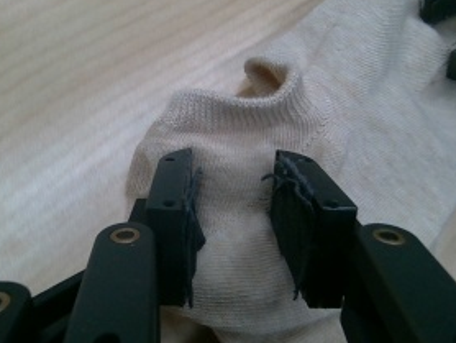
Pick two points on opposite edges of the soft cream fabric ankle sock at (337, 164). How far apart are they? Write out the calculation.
Real size ≈ 7.3 cm
Edges: (236, 97), (438, 232)
Size in the image = √((438 - 236)² + (232 - 97)²) = 243 px
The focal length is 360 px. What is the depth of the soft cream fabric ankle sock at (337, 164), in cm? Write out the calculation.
Depth = focal length × real size / size in the image = 360 × 7.3 / 243 = 10.8 cm
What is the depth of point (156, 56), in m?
0.13
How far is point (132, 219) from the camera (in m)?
0.08
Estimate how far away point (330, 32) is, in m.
0.12
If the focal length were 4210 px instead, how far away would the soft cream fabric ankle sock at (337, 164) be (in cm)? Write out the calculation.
Depth = focal length × real size / size in the image = 4210 × 7.3 / 243 = 126.5 cm
